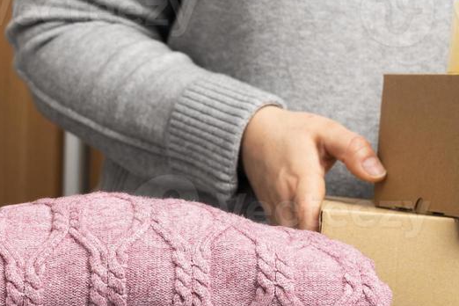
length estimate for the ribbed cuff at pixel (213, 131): 8.3 centimetres
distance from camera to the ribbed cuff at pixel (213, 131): 121.1 centimetres
